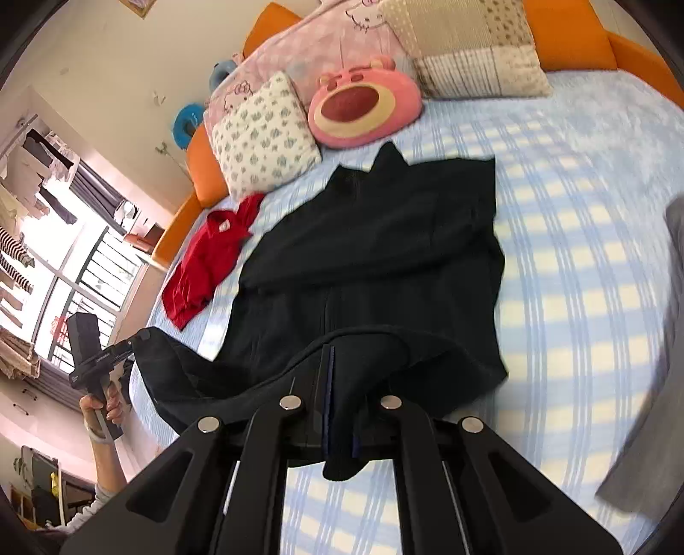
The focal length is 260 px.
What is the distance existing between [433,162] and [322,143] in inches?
20.89

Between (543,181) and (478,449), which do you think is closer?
(478,449)

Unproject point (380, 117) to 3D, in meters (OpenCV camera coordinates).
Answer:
(0.098, -0.429, 0.573)

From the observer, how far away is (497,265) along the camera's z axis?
9.83 inches

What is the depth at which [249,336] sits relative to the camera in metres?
0.442

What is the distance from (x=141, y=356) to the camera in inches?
11.53

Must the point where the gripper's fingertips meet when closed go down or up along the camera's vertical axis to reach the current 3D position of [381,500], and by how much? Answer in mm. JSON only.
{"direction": "down", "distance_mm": 178}

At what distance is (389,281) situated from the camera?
320 millimetres

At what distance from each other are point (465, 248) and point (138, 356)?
0.465 m

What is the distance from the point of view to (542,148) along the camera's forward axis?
0.310 metres

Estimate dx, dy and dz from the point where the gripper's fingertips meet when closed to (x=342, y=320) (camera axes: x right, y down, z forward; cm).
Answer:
(-0.1, 1.2, 20.7)

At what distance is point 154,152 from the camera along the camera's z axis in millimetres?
1240

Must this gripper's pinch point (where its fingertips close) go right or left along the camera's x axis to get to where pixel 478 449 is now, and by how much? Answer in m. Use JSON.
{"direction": "right", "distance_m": 0.036}

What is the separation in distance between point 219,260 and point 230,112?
0.575 meters

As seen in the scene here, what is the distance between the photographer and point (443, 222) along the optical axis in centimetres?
29.9

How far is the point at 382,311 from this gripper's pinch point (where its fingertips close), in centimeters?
17.9

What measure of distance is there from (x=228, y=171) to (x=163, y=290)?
493mm

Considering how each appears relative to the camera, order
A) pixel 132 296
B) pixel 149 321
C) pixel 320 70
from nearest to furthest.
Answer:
pixel 320 70
pixel 149 321
pixel 132 296

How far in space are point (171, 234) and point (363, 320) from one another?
127.4 centimetres

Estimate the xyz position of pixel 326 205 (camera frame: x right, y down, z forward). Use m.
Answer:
(-0.033, -0.164, 0.539)

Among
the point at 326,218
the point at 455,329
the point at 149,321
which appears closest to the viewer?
the point at 455,329

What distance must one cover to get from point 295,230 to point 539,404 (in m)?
0.533

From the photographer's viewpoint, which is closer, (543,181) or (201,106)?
(543,181)

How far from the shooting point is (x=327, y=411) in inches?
3.08

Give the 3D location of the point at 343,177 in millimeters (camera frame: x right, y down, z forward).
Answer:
(2, -236, 549)

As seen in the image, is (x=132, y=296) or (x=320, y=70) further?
(x=132, y=296)

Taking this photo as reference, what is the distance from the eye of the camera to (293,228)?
1.873 feet
